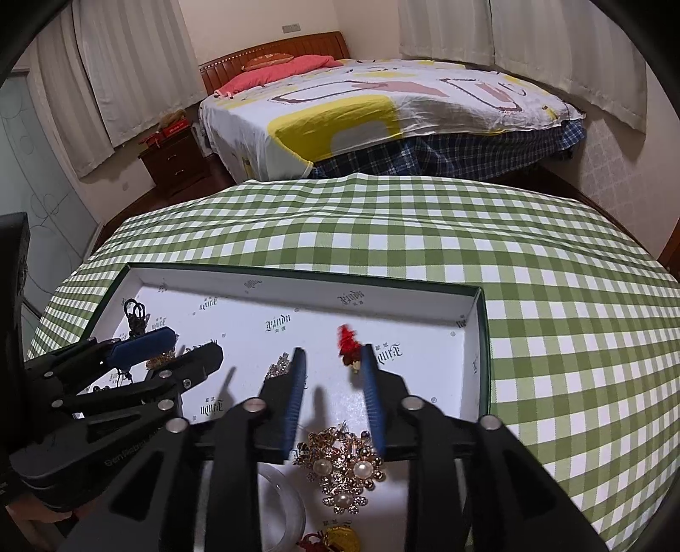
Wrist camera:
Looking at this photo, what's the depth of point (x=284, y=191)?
32.2 cm
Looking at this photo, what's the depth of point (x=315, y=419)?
13.4 cm
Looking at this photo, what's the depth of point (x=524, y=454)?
4.3 cm
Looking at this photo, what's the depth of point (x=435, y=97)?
38.1 cm
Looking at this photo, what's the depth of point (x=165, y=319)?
20.4 cm
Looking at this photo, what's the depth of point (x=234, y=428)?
6.3 cm
